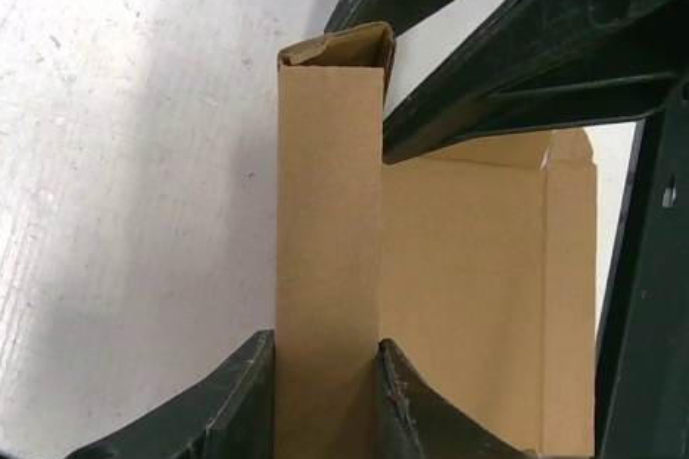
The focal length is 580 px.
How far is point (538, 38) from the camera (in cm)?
12.3
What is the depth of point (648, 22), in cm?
13.1
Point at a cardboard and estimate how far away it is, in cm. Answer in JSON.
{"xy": [333, 77], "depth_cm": 13.3}
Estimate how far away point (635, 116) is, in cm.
15.4
